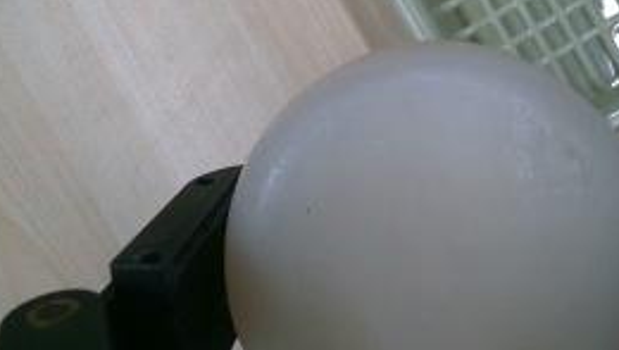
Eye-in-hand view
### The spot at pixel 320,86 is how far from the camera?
7.7 centimetres

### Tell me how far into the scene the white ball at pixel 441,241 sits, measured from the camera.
7.0 centimetres

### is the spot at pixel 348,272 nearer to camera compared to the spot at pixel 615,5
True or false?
true

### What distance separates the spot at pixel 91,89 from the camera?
19.5 centimetres

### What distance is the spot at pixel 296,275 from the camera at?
7.6 centimetres

